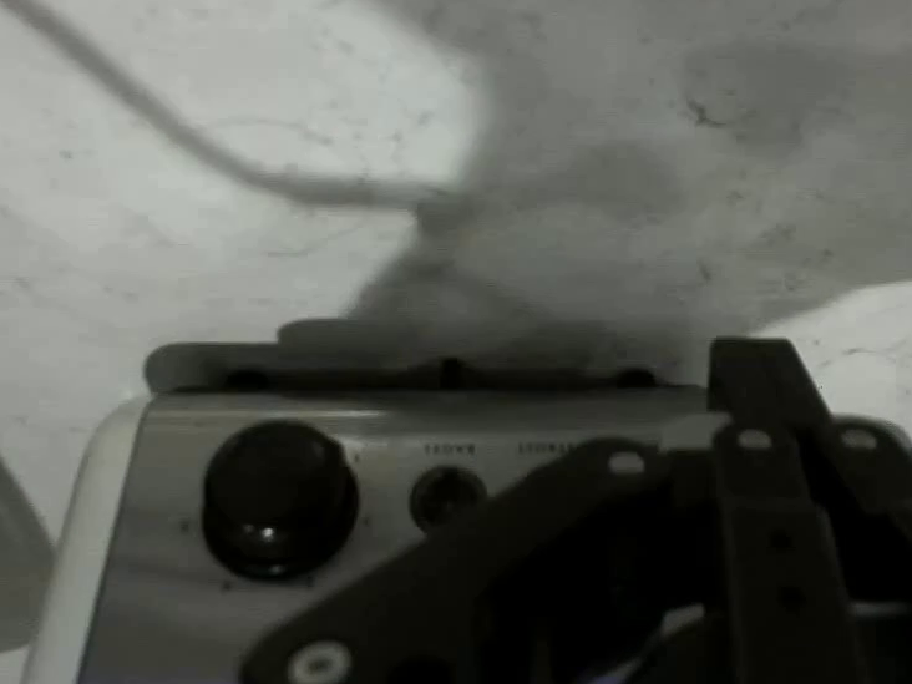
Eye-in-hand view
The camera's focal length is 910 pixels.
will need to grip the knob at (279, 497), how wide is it 0.028 m.
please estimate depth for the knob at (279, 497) 0.164 m.
